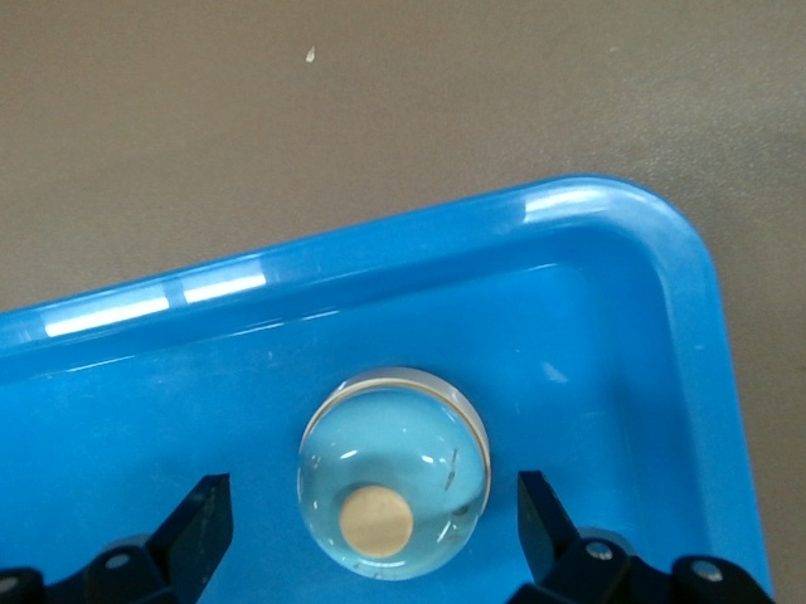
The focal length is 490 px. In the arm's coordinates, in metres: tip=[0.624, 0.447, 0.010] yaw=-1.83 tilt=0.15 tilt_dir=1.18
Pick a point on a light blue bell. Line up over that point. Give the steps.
Light blue bell: pixel (393, 473)
Going straight down, the gripper lands at: (373, 481)
Offset right in the image ≈ 0.011 m
Offset up in the image ≈ 0.015 m
Image right, in the arm's axes = (cos(yaw), sin(yaw)) = (cos(-1.83), sin(-1.83)) = (-0.256, -0.967)
Image up, in the arm's axes = (-sin(yaw), cos(yaw)) = (0.967, -0.256)
Move = offset right × image right + offset up × image up = 0.011 × (-0.256, -0.967) + 0.015 × (0.967, -0.256) = (0.012, -0.014) m
Target = tip + move = (0.624, 0.447) + (0.012, -0.014) = (0.636, 0.433) m
Length of the move = √(0.012² + (-0.014)²) = 0.018 m
Lined up before moving (within 0.02 m)? 0.018 < 0.02, so yes
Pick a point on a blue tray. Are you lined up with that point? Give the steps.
Blue tray: pixel (605, 327)
Going straight down, the gripper lands at: (373, 481)
Offset right in the image ≈ 0.076 m
Offset up in the image ≈ 0.051 m
Image right, in the arm's axes = (cos(yaw), sin(yaw)) = (cos(-1.83), sin(-1.83)) = (-0.256, -0.967)
Image up, in the arm's axes = (-sin(yaw), cos(yaw)) = (0.967, -0.256)
Move = offset right × image right + offset up × image up = 0.076 × (-0.256, -0.967) + 0.051 × (0.967, -0.256) = (0.030, -0.087) m
Target = tip + move = (0.624, 0.447) + (0.030, -0.087) = (0.654, 0.360) m
Length of the move = √(0.030² + (-0.087)²) = 0.092 m
Lined up (within 0.02 m)? 0.092 ≥ 0.02, so no
